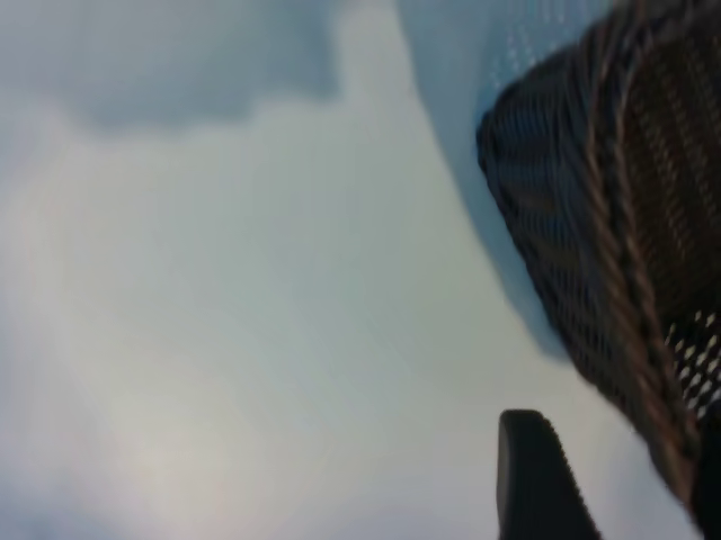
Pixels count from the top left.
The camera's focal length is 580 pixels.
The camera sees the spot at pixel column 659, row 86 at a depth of 13 in.
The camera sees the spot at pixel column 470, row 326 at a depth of 13 in.
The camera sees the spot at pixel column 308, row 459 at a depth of 12 in.
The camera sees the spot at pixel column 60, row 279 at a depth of 9 in.
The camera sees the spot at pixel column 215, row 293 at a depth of 10 in.
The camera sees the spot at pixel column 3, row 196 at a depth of 9 in.
